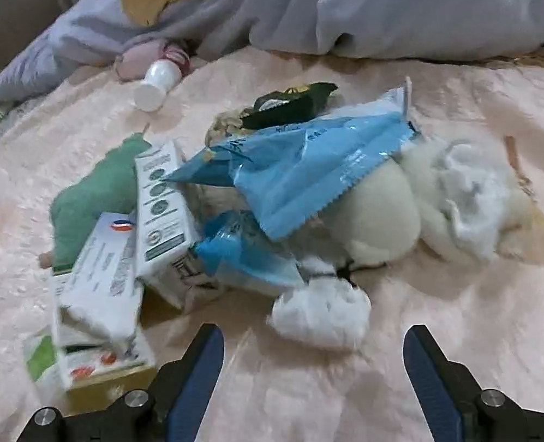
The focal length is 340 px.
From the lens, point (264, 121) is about 22.4cm away.
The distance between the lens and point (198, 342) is 10.5cm.
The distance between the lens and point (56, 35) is 64.2cm.
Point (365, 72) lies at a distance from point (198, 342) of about 28.7cm.
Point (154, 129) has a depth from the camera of 38.1cm.
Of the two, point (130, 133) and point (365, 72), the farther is point (130, 133).
